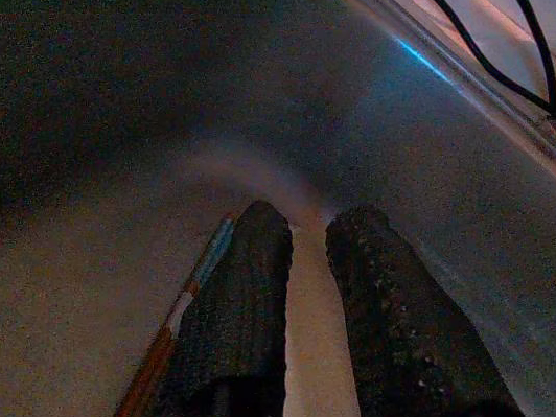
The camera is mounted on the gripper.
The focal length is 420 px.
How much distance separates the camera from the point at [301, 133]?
Roughly 32.8 centimeters
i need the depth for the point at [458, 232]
Roughly 32.6 centimeters
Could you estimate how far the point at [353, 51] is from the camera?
Roughly 29.0 centimeters
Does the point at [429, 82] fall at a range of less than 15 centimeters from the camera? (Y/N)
N
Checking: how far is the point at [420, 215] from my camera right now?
Roughly 33.2 centimeters
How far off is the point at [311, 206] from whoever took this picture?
Roughly 35.4 centimeters
